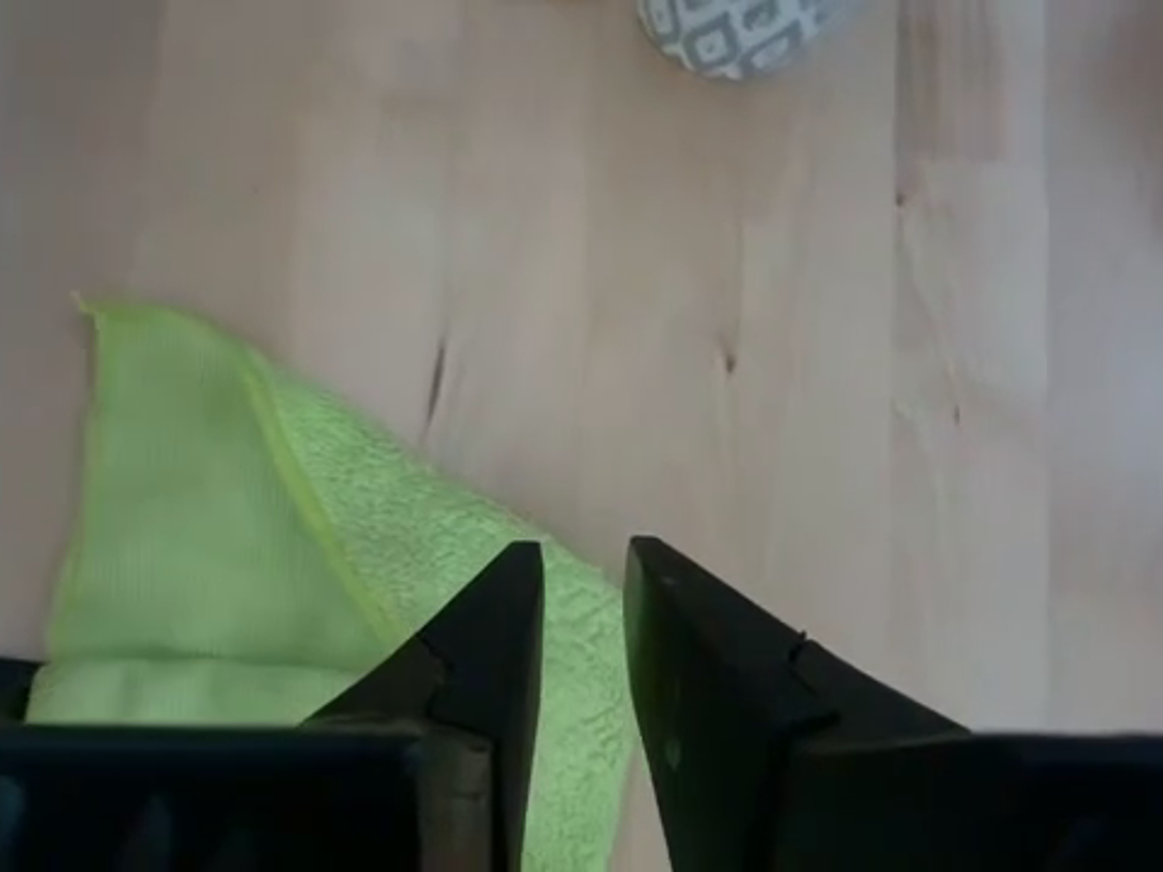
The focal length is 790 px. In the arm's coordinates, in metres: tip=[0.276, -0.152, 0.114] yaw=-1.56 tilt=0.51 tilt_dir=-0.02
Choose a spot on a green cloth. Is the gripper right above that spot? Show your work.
Green cloth: pixel (277, 543)
Where the gripper would land: (544, 577)
Offset right in the picture: about -0.077 m
Offset up in the picture: about 0.010 m
Picture right, in the arm's axes = (cos(yaw), sin(yaw)) = (cos(-1.56), sin(-1.56)) = (0.011, -1.000)
Picture up, in the arm's axes = (-sin(yaw), cos(yaw)) = (1.000, 0.011)
Move = offset right * picture right + offset up * picture up = -0.077 * (0.011, -1.000) + 0.010 * (1.000, 0.011) = (0.009, 0.077) m
New position = tip + move = (0.276, -0.152) + (0.009, 0.077) = (0.285, -0.075) m
Length of the move = sqrt(0.009^2 + 0.077^2) = 0.078 m
Lined up (within 0.02 m)? 0.078 >= 0.02, so no
